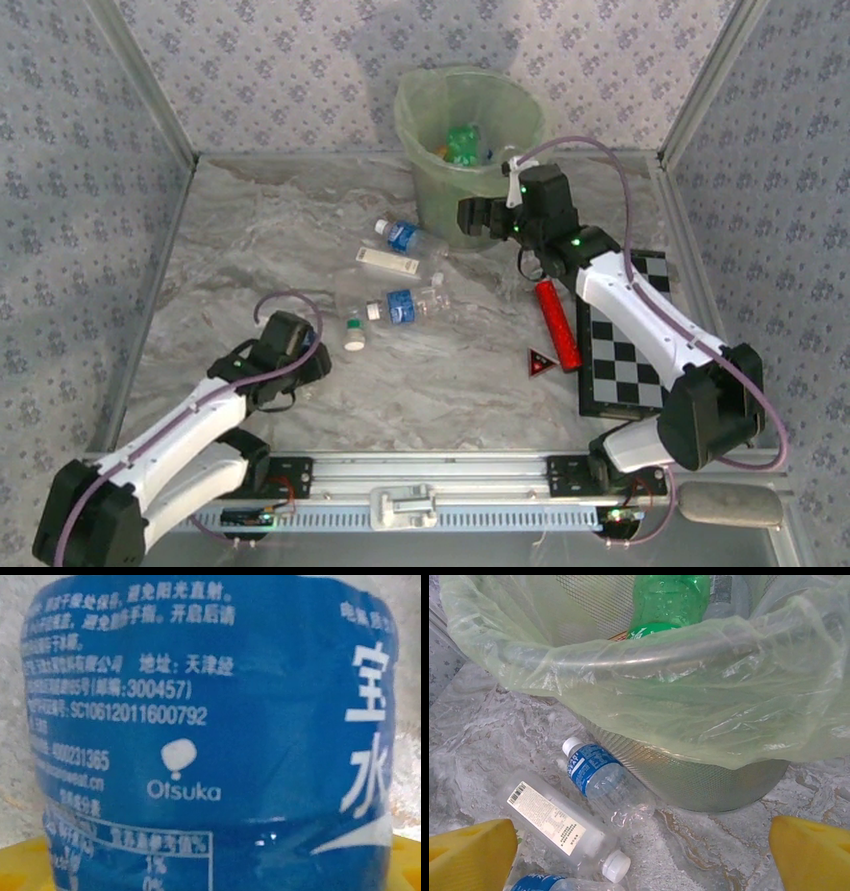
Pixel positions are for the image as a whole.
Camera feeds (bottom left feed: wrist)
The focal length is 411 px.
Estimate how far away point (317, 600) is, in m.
0.061
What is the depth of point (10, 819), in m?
0.109
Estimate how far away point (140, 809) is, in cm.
5.6
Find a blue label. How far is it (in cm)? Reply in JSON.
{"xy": [211, 715], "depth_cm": 5.5}
